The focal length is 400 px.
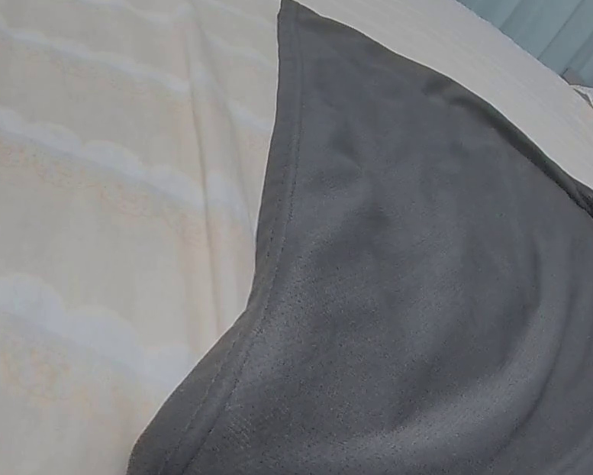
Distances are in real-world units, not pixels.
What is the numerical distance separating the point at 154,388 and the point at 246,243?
0.068m

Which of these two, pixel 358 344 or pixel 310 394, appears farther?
pixel 358 344

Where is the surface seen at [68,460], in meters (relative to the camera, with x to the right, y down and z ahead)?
(-0.064, 0.067, 0.093)

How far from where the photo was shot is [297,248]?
0.163 meters

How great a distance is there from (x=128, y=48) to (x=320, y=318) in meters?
0.183

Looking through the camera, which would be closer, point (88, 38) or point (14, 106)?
point (14, 106)

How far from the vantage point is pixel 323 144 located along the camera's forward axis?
0.228 metres

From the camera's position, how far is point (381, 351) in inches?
6.25

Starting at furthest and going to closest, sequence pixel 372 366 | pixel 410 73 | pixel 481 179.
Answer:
pixel 410 73, pixel 481 179, pixel 372 366

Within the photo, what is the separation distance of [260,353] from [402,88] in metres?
0.287

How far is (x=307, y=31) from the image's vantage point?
0.336 m

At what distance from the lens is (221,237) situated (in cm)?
15.5

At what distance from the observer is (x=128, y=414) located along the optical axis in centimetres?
10.5

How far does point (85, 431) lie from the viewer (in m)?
0.098

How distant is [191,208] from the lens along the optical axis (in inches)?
6.26

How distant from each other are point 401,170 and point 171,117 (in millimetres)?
141

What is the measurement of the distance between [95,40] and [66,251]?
0.491ft

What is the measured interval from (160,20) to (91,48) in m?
0.067

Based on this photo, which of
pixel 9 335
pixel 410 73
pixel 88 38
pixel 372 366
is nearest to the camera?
pixel 9 335

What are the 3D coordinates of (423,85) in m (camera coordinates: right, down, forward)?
(0.119, -0.135, 0.369)

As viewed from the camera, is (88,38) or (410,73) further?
(410,73)

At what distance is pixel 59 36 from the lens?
193mm

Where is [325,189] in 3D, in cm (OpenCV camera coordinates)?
(1.4, -2.2, 19.7)
